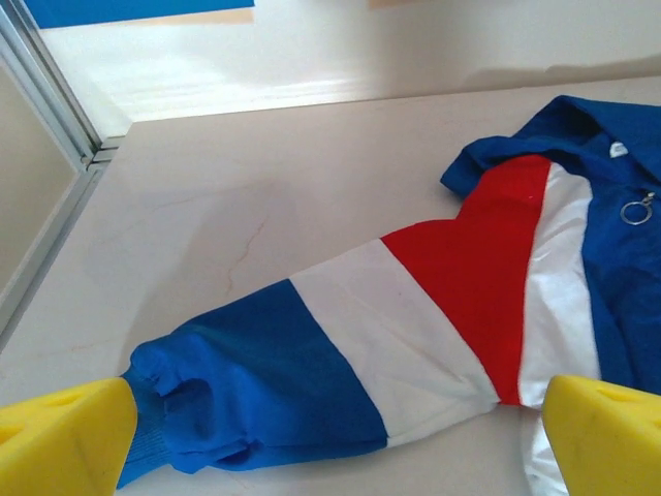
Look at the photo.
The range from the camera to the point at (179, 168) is 0.48 m.
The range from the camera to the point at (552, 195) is 0.33 m.
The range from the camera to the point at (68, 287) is 0.37 m.
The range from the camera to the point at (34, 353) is 0.33 m.
